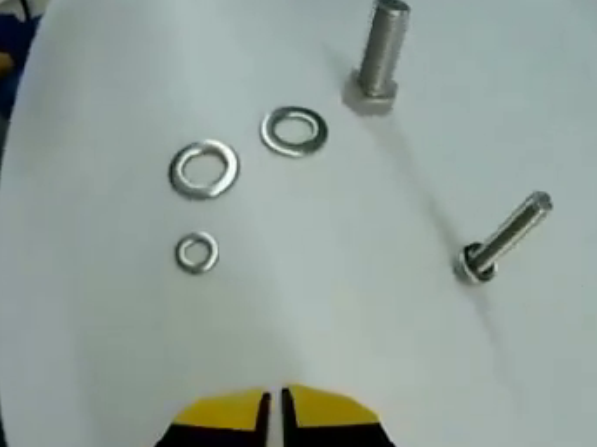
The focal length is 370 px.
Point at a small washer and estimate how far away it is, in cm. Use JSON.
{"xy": [288, 113], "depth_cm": 20.3}
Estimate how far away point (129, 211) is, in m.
0.175
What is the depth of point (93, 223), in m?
0.173
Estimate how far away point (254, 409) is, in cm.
9.5
